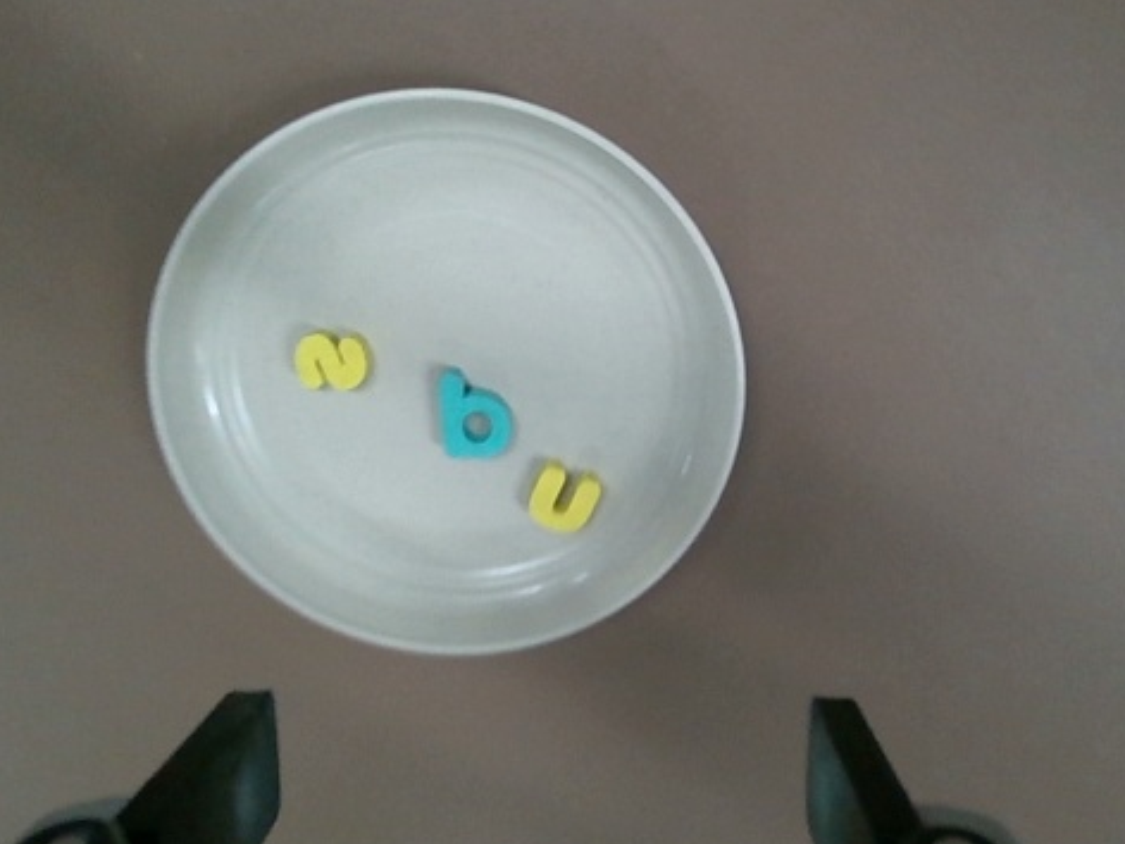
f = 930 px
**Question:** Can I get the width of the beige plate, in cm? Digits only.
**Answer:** 20

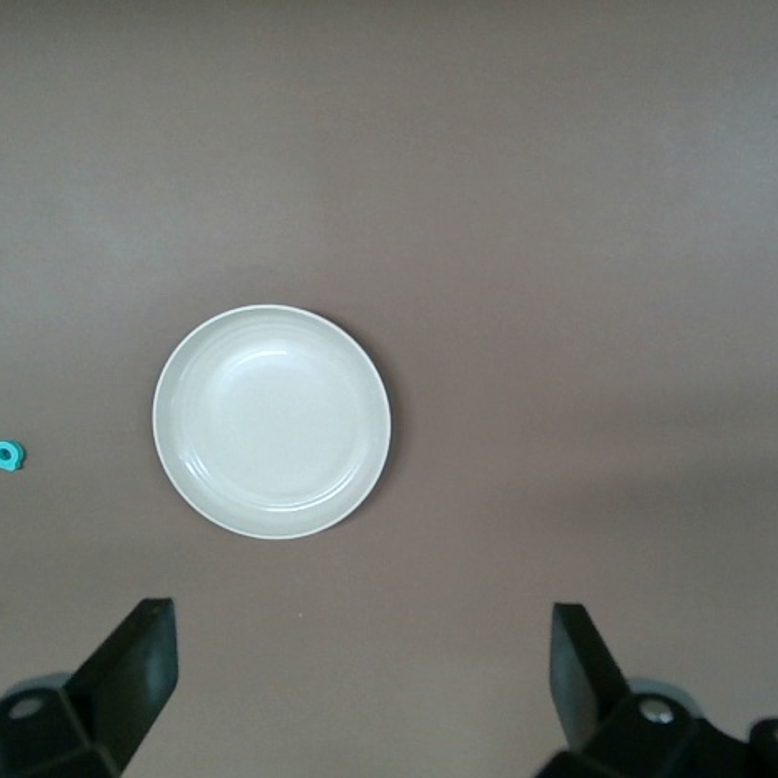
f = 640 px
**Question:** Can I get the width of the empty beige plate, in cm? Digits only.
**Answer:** 20

